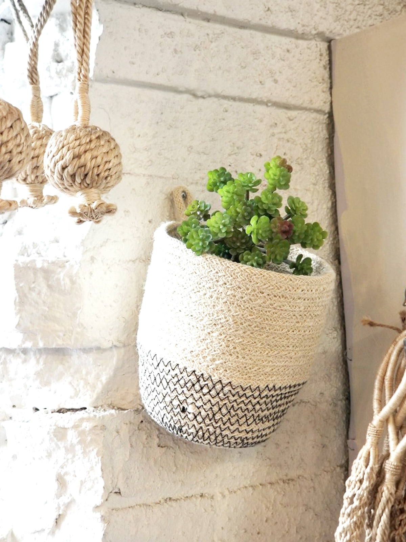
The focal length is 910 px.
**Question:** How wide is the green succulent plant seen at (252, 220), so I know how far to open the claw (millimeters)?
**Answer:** 141 mm

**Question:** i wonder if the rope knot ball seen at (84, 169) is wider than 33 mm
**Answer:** yes

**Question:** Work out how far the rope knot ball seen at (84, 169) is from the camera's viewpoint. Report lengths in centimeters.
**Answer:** 81.7 cm

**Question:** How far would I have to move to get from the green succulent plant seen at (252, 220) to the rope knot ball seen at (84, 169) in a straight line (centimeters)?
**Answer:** 17.4 cm

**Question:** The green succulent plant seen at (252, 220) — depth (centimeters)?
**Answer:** 88.7 cm

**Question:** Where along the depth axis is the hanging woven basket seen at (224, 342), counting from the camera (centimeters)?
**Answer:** 90.5 cm

